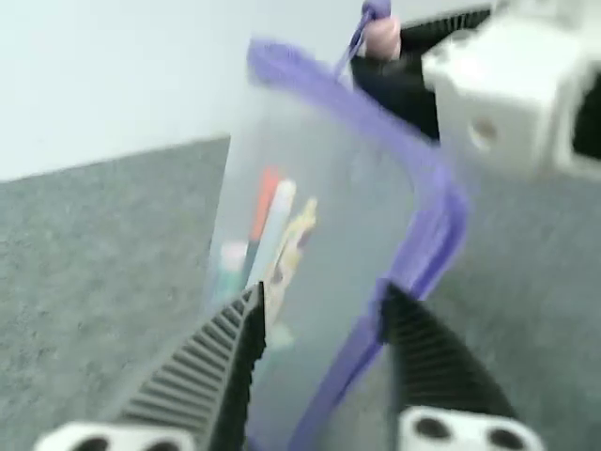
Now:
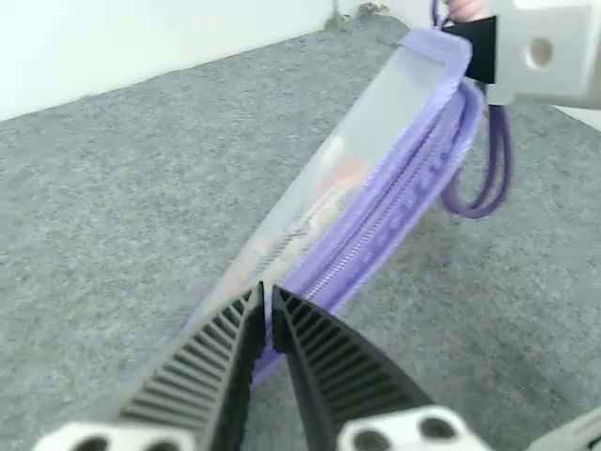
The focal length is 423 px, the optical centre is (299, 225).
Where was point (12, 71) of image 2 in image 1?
[142, 118]
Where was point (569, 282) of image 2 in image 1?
out of view
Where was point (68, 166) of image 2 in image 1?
[177, 200]
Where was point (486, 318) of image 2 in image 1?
[566, 387]
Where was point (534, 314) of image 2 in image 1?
out of view
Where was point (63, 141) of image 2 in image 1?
[174, 179]
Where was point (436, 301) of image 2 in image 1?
[513, 363]
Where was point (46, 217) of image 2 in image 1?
[156, 241]
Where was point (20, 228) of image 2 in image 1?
[134, 248]
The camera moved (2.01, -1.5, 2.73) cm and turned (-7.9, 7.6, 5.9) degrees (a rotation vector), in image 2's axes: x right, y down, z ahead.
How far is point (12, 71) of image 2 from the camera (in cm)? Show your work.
Same point in image 1: (142, 118)
Lens distortion: small
With the camera's turn undone = (142, 118) rotated by (7.9, -7.6, -5.9) degrees = (51, 66)
Parallax in x = 51 − 12 = 39 px
Pixels from centre = 51 − 299 = -248 px
Depth = (focal length × move right − pixels from centre × move ahead) ÷ parallax = (423 × 2.01 − (-248) × 2.73) ÷ 39 = (850.23 − (-677.04)) ÷ 39 = 1527.27 ÷ 39 = 39.2 cm
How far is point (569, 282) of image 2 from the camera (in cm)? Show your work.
Same point in image 1: out of view, so can't triangulate
Depth by eye ≈ 35.6 cm
